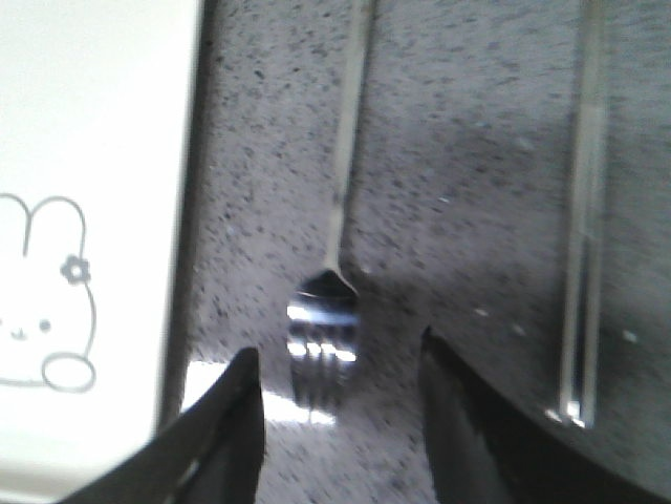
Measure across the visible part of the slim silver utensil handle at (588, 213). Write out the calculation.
Real span ≈ 1.1 cm
Edge pixels: (571, 212), (602, 214)
Span in pixels = √((602 - 571)² + (214 - 212)²) = 31 px
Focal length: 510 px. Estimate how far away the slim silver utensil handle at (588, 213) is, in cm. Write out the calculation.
Distance = focal length · real span / span in pixels = 510 · 1.1 / 31 = 18.1 cm
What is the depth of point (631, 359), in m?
0.188
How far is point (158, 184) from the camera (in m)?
0.198
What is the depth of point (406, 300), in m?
0.194
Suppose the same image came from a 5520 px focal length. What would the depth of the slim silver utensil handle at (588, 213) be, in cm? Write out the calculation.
Distance = focal length · real span / span in pixels = 5520 · 1.1 / 31 = 195.9 cm
